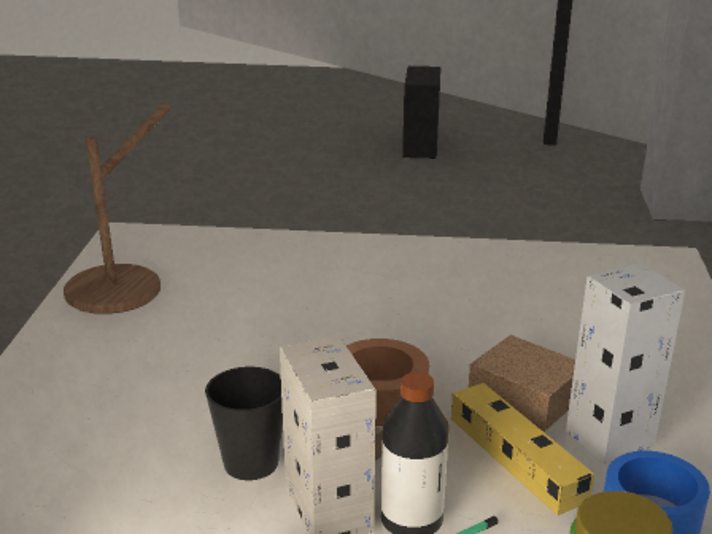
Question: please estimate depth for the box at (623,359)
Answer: Around 95 cm.

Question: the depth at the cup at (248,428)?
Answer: Approximately 95 cm.

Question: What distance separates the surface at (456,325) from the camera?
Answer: 128 cm, roughly.

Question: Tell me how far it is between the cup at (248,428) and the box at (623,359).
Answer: I get 38 cm.

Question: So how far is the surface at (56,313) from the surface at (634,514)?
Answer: Approximately 84 cm.

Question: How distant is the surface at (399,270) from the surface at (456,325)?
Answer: Best guess: 17 cm.

